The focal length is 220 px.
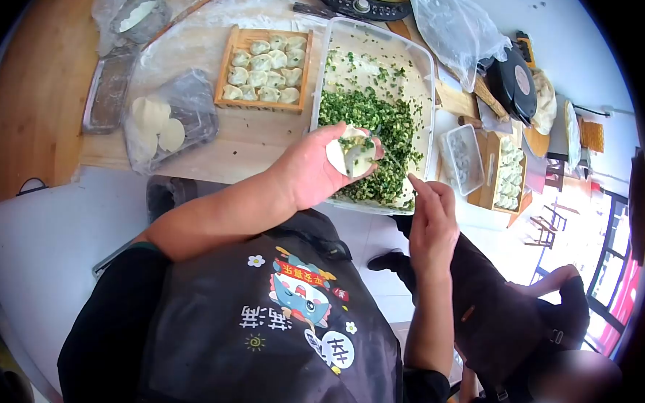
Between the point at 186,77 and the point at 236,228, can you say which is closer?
the point at 236,228

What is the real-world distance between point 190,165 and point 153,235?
0.246 meters

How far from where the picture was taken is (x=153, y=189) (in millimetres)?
881

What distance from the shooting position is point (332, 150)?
1.019 feet

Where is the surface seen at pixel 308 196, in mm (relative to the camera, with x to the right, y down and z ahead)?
(-17, -6, 267)

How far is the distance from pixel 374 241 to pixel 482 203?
3.053 ft

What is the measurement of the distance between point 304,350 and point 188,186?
3.466 ft

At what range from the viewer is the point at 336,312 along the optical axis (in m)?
0.225

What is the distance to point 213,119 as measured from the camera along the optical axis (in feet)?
1.369

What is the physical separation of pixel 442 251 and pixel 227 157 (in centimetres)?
43.7

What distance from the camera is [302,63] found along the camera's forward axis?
405mm

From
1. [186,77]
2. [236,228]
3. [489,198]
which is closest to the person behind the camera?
[236,228]

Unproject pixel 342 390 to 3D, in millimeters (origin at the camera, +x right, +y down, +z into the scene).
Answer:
(18, 140, 122)

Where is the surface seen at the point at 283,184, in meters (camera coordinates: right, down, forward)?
(-0.045, -0.020, 0.253)

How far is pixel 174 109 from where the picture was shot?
39.4 centimetres

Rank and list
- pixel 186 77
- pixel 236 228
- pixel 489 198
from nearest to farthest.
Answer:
pixel 236 228, pixel 186 77, pixel 489 198

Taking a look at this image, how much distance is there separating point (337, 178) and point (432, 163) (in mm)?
333

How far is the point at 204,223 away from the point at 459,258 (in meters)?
0.860

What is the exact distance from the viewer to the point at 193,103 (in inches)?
15.26

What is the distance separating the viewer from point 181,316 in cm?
13.5

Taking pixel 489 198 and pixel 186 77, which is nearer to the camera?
pixel 186 77

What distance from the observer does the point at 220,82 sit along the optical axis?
1.211ft
